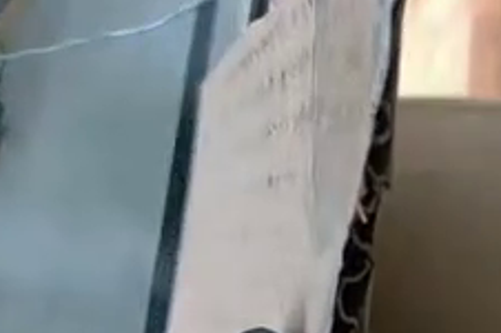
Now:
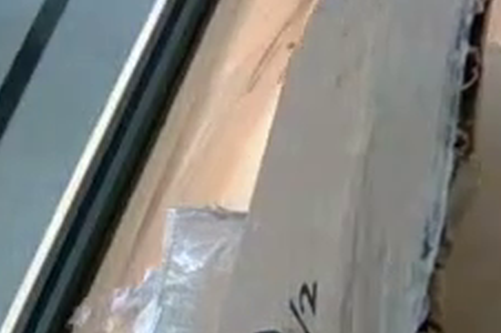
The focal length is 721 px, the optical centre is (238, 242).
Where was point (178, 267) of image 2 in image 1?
hidden
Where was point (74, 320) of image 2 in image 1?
out of view
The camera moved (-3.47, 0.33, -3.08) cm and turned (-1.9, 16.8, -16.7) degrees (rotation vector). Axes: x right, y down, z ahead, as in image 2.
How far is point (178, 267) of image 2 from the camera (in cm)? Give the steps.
Same point in image 1: hidden, so can't triangulate
Depth ≈ 35.3 cm
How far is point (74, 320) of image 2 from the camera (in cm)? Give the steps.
Same point in image 1: out of view, so can't triangulate
Depth ≈ 36.4 cm
